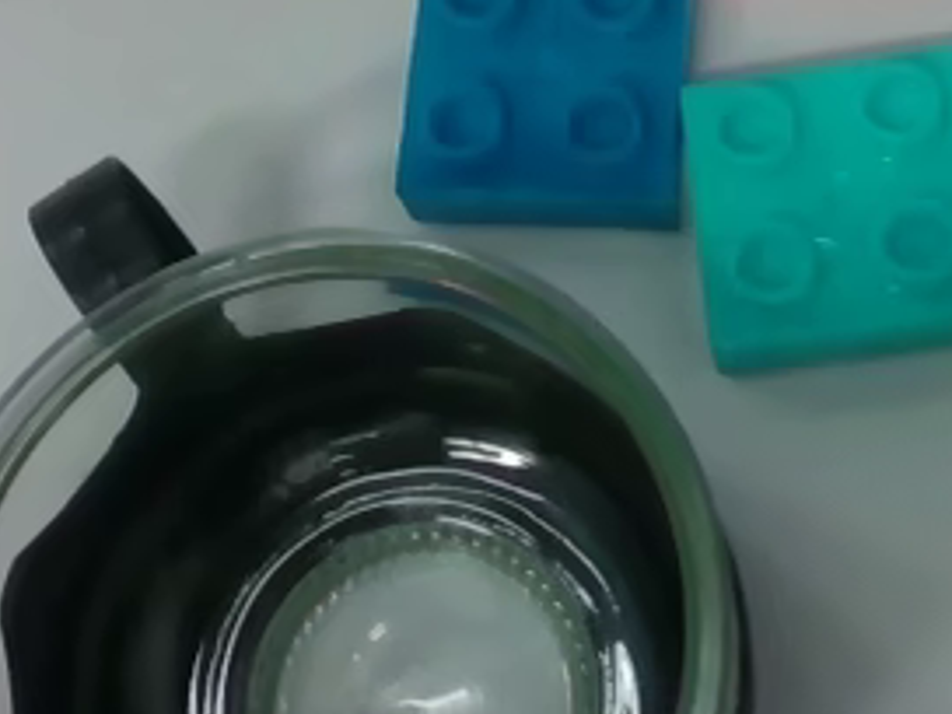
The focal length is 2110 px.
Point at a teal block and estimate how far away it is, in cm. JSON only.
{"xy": [838, 197], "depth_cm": 23.1}
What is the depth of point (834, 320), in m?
0.227
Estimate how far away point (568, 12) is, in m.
0.243
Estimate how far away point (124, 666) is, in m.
0.217
